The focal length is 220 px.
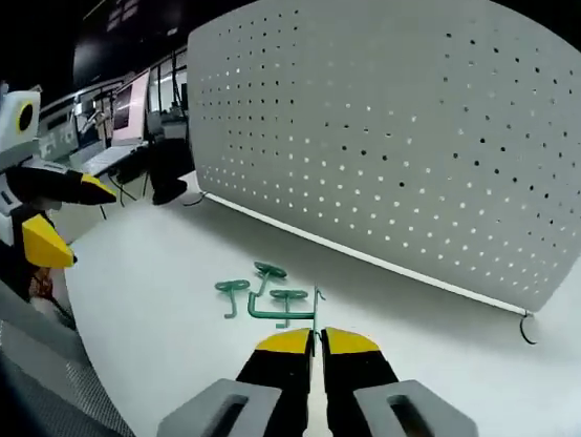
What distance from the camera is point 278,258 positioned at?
31.8 cm

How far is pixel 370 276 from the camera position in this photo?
0.923ft

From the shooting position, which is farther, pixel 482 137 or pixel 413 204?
pixel 413 204

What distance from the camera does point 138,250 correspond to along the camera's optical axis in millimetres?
331

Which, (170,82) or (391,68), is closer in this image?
(391,68)

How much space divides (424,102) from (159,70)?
20.566 ft

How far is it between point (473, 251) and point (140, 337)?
16.79 inches

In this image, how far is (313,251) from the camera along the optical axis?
32.9 cm

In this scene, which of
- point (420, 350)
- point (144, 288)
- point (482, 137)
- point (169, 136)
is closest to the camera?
point (482, 137)

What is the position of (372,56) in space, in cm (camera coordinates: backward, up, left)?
(-17.8, 17.4, -8.2)

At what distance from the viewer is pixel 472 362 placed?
5.77 inches

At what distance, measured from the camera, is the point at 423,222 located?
0.765 ft

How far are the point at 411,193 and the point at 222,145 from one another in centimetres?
32.4

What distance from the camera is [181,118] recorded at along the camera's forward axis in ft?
7.810

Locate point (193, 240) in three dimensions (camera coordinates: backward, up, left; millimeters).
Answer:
(-358, -36, 169)

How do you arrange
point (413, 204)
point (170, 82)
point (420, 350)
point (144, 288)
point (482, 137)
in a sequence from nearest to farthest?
point (482, 137), point (420, 350), point (413, 204), point (144, 288), point (170, 82)

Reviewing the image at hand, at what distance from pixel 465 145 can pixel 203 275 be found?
14.13 inches

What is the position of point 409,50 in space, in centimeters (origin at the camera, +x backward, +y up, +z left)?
(-15.2, 17.3, -11.4)

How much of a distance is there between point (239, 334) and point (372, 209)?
0.721 feet

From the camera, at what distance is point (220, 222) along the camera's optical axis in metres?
0.402

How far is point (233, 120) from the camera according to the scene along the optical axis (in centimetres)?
33.6

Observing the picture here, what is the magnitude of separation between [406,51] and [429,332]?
31.3cm

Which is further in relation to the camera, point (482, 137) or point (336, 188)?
point (336, 188)
